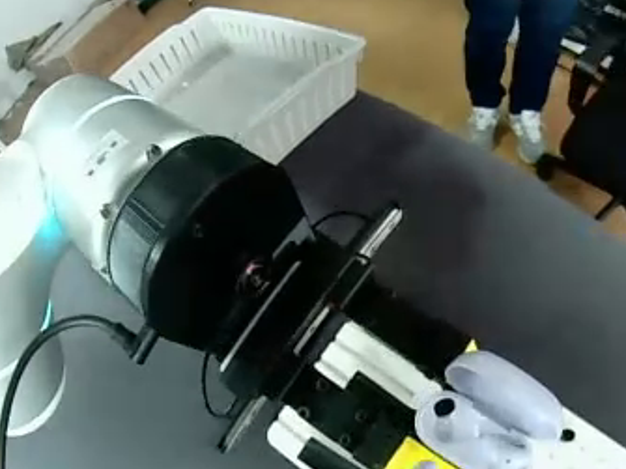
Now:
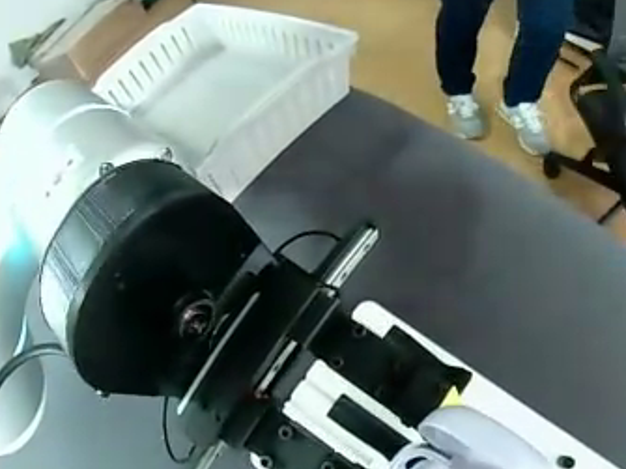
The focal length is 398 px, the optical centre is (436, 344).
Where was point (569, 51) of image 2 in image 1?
[564, 57]
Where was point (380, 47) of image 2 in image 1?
[375, 51]
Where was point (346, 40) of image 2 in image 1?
[354, 45]
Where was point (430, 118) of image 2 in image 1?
[434, 120]
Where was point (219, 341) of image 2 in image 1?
[263, 303]
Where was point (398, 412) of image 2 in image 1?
[423, 366]
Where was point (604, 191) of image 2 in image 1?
[596, 191]
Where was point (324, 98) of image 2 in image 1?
[333, 99]
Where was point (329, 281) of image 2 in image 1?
[362, 251]
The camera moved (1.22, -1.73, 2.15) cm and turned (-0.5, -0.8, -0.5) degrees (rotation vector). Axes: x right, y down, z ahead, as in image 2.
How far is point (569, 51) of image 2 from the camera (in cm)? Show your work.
Match in image 1: (564, 57)
Lens distortion: too large to triangulate
Depth by eye ~ 139.7 cm
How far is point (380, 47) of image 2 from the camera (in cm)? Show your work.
Match in image 1: (375, 51)
Lens distortion: too large to triangulate
Depth by eye ~ 139.2 cm
